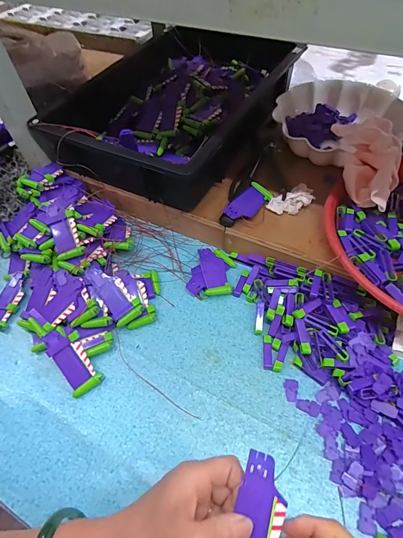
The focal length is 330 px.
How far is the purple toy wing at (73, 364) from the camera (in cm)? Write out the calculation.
Edge pixels: (52, 330), (90, 390)
True size ≈ 9.1 cm
Size in the image = √((90 − 52)² + (390 − 330)²) = 71 px
Distance = focal length × true size ÷ size in the image = 330 × 9.1 ÷ 71 = 42.3 cm
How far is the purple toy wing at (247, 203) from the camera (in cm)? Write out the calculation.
Edge pixels: (231, 220), (264, 187)
True size ≈ 7.0 cm
Size in the image = √((264 − 231)² + (220 − 187)²) = 47 px
Distance = focal length × true size ÷ size in the image = 330 × 7.0 ÷ 47 = 49.1 cm
